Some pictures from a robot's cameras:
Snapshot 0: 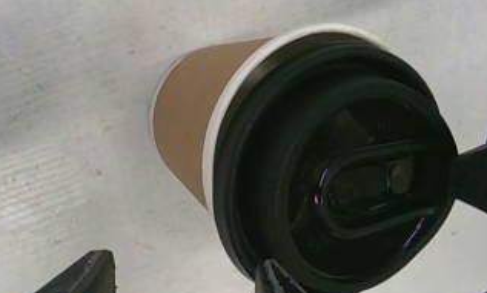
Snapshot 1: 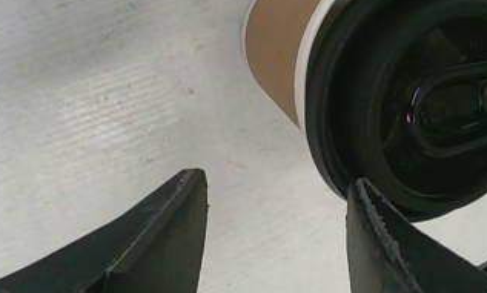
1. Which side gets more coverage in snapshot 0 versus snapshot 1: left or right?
right
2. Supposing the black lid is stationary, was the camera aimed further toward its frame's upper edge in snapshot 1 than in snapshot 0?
no
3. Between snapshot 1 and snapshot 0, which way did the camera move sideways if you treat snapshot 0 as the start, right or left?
left
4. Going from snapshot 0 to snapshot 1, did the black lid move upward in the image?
yes
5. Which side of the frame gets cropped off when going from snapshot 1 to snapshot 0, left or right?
left
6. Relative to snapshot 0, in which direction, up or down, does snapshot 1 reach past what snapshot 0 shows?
down
